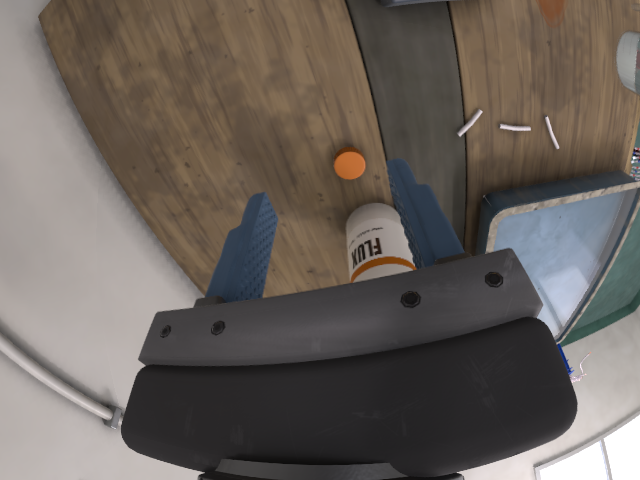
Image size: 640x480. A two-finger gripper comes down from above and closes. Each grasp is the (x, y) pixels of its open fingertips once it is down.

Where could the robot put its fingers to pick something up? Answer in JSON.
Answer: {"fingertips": [[326, 165], [372, 158]]}

